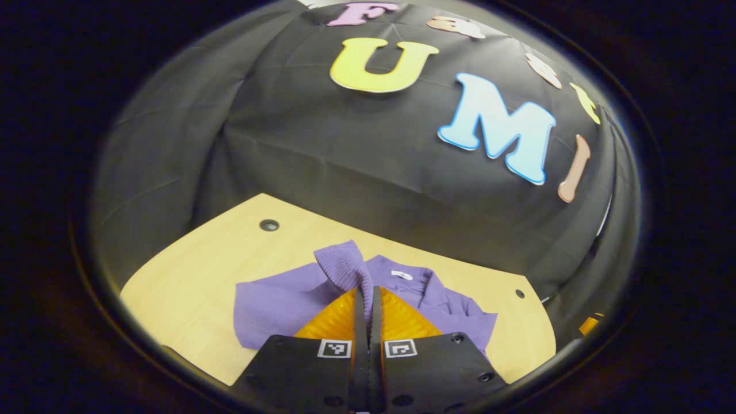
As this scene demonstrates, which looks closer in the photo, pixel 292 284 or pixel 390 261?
pixel 292 284

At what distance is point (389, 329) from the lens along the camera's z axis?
0.08 meters

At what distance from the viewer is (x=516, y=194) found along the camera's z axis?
45.9 cm

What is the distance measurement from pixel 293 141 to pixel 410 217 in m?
0.50

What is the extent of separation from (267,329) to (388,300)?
19.4 cm

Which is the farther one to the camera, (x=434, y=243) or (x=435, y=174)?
(x=434, y=243)

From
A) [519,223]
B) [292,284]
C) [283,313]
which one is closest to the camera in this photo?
[283,313]

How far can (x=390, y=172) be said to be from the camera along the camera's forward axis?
1.774ft

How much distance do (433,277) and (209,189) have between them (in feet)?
3.83

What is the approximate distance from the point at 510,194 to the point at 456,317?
0.45m

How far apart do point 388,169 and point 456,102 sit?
344 mm

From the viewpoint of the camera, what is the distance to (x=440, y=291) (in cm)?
39.9

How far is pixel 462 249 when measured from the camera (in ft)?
1.89

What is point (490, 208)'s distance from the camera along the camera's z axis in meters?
0.50

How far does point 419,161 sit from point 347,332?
52.4cm

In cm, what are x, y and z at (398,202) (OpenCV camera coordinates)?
(9.7, -3.2, 56.7)

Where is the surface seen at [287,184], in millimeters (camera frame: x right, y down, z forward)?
(-296, -113, 632)

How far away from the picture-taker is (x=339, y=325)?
0.268 feet

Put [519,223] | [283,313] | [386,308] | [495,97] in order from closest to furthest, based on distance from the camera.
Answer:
[386,308], [283,313], [495,97], [519,223]

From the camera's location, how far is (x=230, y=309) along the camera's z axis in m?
0.20

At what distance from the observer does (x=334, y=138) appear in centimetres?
54.3

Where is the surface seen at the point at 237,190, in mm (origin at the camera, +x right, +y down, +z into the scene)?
(-608, -109, 709)

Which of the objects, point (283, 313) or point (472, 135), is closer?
point (283, 313)
